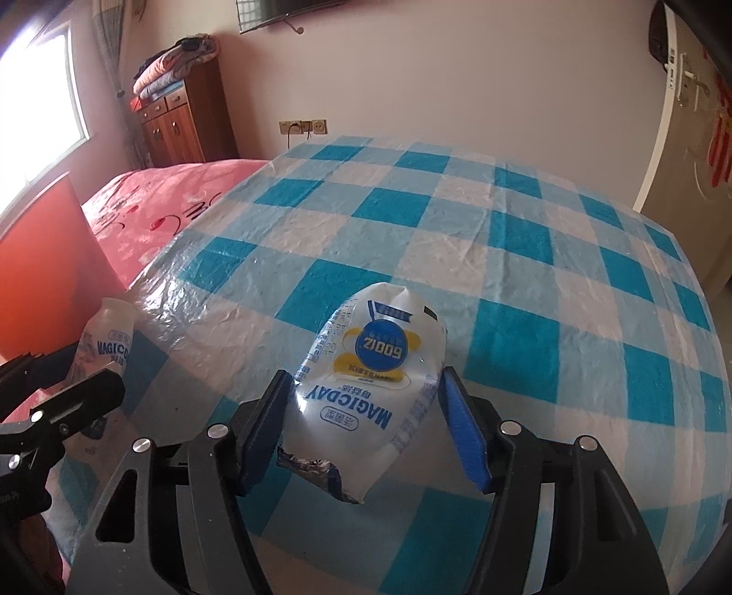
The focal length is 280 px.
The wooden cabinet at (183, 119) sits 126 cm from the camera.
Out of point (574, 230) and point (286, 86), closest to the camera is point (574, 230).
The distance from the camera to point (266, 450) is 8 cm.
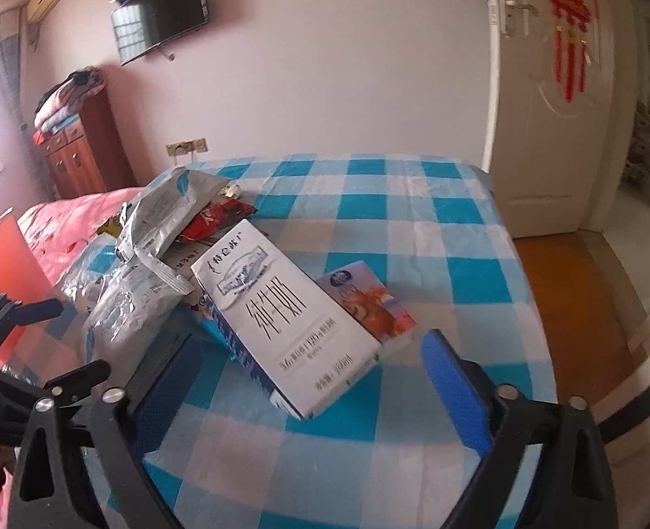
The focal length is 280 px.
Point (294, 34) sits 102 cm from the camera.
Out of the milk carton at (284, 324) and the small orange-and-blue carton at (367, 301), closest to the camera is the milk carton.
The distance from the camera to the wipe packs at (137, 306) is 19 cm.
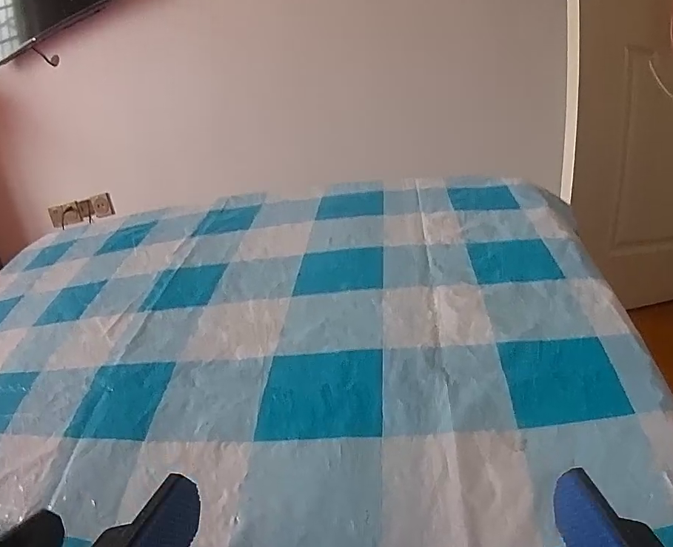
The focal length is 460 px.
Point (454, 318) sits 24 cm from the camera.
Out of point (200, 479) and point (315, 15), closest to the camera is point (200, 479).
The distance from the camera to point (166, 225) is 43 cm.
